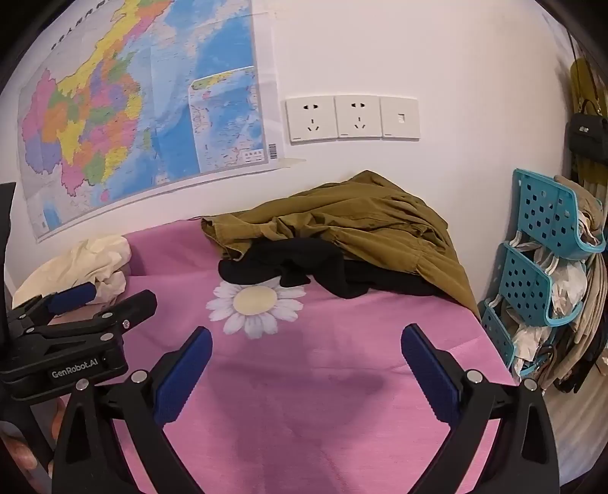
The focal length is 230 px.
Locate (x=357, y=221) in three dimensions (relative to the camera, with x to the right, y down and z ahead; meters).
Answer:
(0.077, -0.056, 0.338)

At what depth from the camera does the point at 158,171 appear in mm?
396

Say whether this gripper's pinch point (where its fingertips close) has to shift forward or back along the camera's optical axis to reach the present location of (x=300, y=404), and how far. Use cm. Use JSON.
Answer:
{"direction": "forward", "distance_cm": 6.0}

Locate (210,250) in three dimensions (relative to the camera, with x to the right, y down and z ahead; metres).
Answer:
(-0.193, -0.020, 0.454)

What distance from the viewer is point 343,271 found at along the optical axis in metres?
0.308

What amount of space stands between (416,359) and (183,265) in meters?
0.486

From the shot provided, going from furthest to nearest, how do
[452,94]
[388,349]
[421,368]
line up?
1. [452,94]
2. [388,349]
3. [421,368]

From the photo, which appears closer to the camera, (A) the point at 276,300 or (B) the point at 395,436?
(B) the point at 395,436

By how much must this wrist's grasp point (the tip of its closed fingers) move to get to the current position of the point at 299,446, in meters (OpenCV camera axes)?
(-0.006, 0.122, 0.024)

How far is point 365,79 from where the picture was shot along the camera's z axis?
329mm

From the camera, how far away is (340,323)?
27.2 cm

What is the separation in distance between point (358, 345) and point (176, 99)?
521 millimetres

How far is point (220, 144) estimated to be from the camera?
38.4 centimetres

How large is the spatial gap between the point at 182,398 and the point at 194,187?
44.0cm

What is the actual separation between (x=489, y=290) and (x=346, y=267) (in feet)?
2.022

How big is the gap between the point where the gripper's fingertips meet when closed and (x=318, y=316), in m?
0.161

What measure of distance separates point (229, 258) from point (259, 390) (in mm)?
226

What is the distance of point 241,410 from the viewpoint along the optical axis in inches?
7.29

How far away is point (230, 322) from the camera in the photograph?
0.947ft

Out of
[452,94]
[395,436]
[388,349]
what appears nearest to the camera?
[395,436]

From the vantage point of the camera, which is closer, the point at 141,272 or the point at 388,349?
the point at 388,349

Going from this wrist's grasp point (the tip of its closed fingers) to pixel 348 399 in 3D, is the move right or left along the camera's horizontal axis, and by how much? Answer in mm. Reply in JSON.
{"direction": "right", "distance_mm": 39}

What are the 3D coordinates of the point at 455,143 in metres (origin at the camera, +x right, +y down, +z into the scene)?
(0.324, -0.253, 0.385)

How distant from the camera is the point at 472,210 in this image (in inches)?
18.16

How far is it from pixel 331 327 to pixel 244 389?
122 millimetres

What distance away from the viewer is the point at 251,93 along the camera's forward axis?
34.0 cm

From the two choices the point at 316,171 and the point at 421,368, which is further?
the point at 316,171
